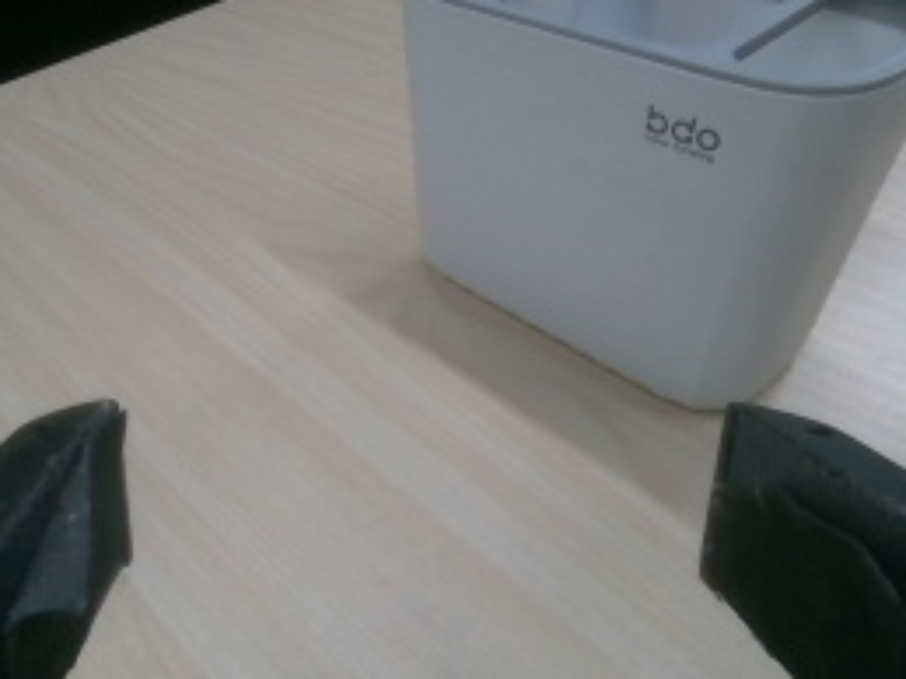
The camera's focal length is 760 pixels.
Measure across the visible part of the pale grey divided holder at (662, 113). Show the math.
Real span ≈ 14.2 cm
Edges: (421, 189), (879, 189)
Span in pixels = 879 − 421 = 458 px
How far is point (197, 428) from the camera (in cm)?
26.8
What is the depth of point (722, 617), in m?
0.203
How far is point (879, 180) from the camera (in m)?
0.206
